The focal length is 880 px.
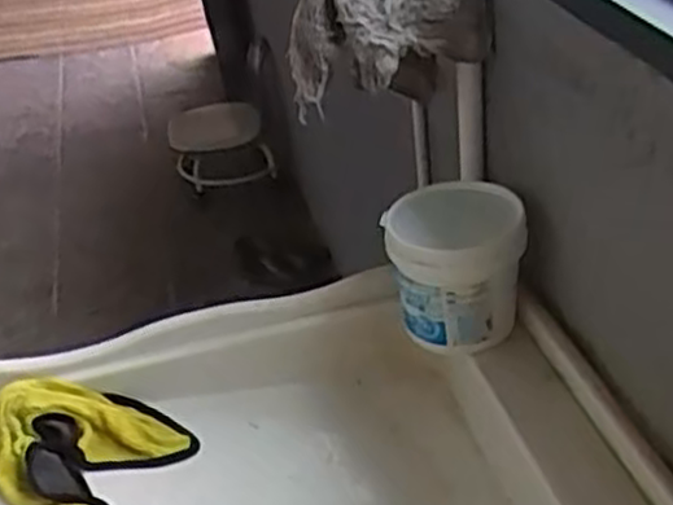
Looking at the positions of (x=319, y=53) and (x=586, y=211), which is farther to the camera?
(x=319, y=53)

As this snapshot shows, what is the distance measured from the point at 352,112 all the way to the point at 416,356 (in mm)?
377

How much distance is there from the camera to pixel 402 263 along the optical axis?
0.792 m

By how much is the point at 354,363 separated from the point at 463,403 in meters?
0.136

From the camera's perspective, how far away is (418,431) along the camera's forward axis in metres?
0.844

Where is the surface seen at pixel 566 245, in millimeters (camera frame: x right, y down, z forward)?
(198, -6, 747)

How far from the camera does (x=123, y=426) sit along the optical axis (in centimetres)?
84.2

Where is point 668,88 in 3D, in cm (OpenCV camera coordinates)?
(20.4, -10.1, 53.6)

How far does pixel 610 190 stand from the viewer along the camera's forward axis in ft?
2.148

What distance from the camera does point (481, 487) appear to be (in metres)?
0.775

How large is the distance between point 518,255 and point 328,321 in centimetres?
22.6

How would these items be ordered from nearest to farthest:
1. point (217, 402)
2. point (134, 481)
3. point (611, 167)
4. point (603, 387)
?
1. point (611, 167)
2. point (603, 387)
3. point (134, 481)
4. point (217, 402)

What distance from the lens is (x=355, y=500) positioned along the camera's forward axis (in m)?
0.797

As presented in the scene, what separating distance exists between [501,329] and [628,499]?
0.715 feet

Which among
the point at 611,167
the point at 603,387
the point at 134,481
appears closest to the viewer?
the point at 611,167

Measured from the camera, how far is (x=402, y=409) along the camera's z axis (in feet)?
2.845

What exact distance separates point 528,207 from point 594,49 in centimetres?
21.2

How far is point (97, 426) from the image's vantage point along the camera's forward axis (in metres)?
0.829

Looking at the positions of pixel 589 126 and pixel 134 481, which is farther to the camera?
pixel 134 481

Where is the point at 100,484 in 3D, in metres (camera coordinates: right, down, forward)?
(-0.210, 0.209, 0.793)

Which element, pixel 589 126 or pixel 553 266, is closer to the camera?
pixel 589 126

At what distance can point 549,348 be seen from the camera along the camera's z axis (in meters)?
0.778

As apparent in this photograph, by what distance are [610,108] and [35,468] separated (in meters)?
0.567
